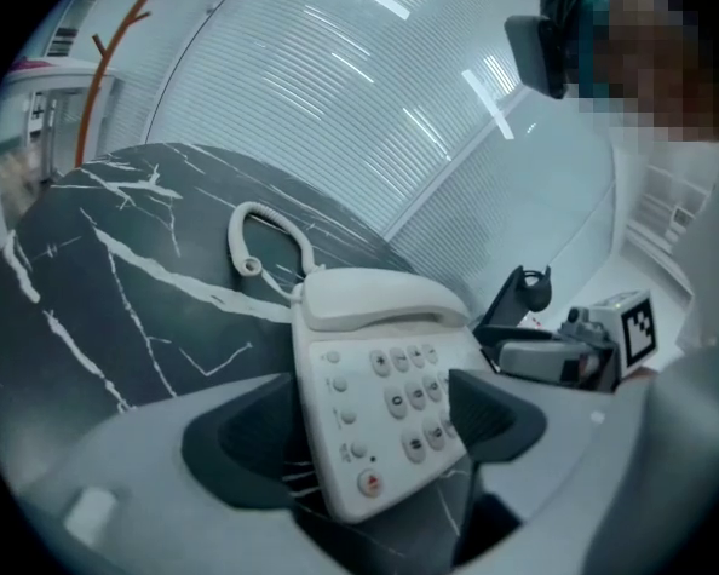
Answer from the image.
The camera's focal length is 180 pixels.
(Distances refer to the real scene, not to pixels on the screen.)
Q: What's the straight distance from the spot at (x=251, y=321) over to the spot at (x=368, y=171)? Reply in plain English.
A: The spot at (x=251, y=321) and the spot at (x=368, y=171) sit about 0.682m from each other.
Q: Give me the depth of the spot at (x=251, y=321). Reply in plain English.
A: From the viewpoint of this photo, the spot at (x=251, y=321) is 0.129m away.
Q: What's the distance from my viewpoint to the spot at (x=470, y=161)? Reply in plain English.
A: The distance from the camera to the spot at (x=470, y=161) is 0.612m.
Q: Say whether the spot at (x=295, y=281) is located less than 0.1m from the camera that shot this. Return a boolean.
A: false
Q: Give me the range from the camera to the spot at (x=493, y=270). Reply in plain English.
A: From the viewpoint of this photo, the spot at (x=493, y=270) is 1.007m away.
